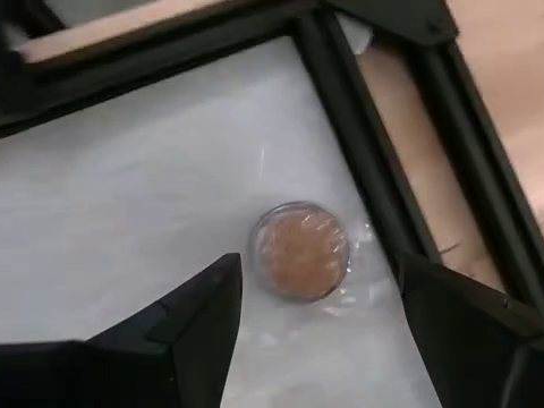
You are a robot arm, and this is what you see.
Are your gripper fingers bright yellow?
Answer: No, they're black.
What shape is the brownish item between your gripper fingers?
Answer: It is round.
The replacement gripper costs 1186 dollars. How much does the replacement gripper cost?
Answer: 1186 dollars
How far must the jaws travel forward to reach the level of the spot at <300, 252> (cm)? Roughly is fine. Don't use digits.
Answer: four centimetres
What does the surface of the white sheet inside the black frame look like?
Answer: Slightly shiny and wrinkled
